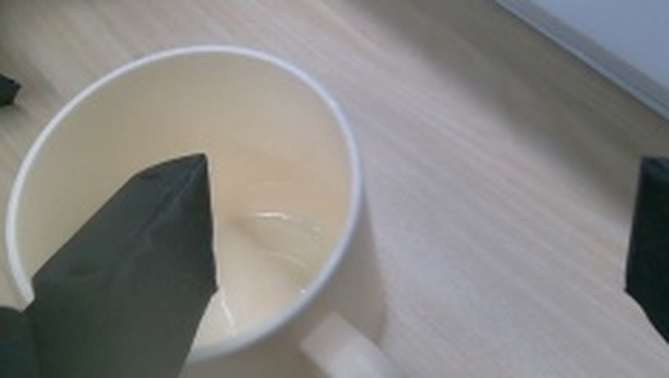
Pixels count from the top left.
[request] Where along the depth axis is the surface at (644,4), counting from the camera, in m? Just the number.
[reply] 0.247
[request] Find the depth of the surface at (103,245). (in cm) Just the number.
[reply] 7.5
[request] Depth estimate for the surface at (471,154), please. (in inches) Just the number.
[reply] 9.5
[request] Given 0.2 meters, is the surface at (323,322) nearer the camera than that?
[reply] Yes
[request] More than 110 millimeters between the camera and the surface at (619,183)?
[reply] Yes
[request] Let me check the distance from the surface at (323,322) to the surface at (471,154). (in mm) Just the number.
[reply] 127
